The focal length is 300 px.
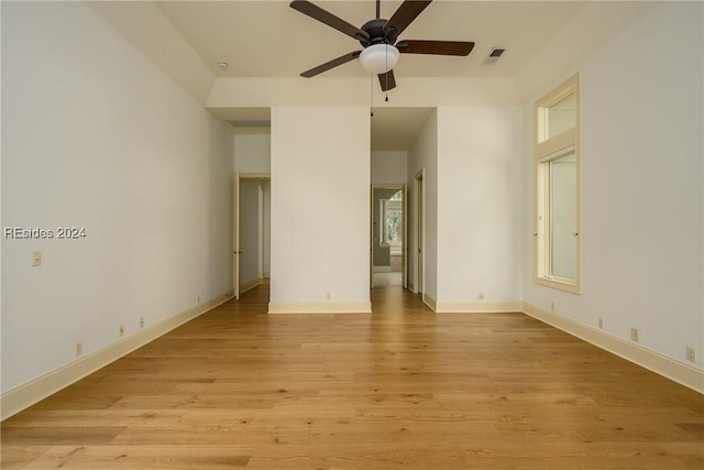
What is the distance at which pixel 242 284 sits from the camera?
660 cm

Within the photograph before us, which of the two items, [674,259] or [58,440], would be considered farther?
[674,259]

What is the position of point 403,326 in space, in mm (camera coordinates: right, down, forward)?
(694, 1238, 4070)

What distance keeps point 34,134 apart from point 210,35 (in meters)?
2.26

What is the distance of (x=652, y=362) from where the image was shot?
8.80 feet

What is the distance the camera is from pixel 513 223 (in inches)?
187

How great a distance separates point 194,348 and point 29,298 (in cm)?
151

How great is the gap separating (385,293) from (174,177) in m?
4.49

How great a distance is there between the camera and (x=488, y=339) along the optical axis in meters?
3.53

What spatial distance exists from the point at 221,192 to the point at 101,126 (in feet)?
8.98

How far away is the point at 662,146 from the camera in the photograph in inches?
103

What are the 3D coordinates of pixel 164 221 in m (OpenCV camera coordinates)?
(-2.38, -0.17, 3.80)

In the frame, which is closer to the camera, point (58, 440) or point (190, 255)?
point (58, 440)

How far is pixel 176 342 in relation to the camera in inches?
137

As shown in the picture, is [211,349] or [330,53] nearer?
[211,349]

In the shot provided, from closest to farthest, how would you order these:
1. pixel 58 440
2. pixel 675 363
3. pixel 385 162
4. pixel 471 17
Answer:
pixel 58 440, pixel 675 363, pixel 471 17, pixel 385 162

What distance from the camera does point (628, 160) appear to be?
9.70 feet

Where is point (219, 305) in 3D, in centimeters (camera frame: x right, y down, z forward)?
(-236, 125, 533)

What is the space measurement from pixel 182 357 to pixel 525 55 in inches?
217

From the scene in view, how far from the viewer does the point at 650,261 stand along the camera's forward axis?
273 cm

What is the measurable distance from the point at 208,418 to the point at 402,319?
9.63 feet

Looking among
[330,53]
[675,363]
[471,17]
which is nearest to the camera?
[675,363]

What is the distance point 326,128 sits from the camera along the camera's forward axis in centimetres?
476
